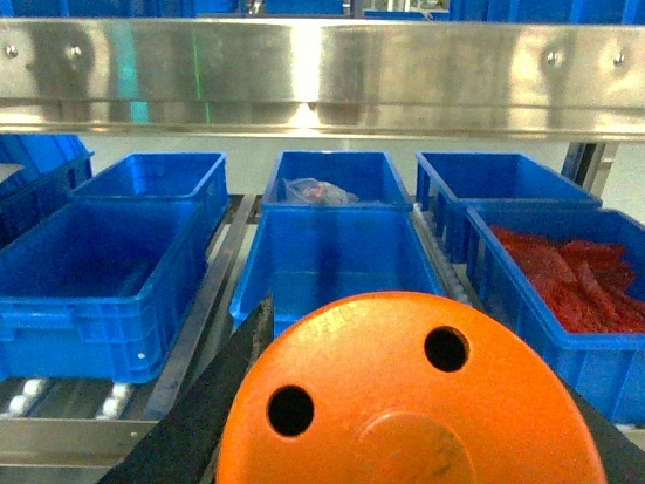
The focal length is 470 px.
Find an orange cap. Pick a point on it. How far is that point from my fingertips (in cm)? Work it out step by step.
Where the fingertips would meet: at (356, 320), depth: about 10.1 cm
Orange cap: at (400, 402), depth: about 6.9 cm
Forward = object depth - fingertip depth = 6.9 - 10.1 = -3.2 cm
Right of the fingertips: about 0.4 cm
Down from the fingertips: about 0.5 cm
Distance = sqrt(forward^2 + right^2 + down^2) = sqrt((-3.2)^2 + 0.4^2 + 0.5^2) = 3.3 cm
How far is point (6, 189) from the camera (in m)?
1.110
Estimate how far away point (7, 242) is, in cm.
108.5
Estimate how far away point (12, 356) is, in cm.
74.5
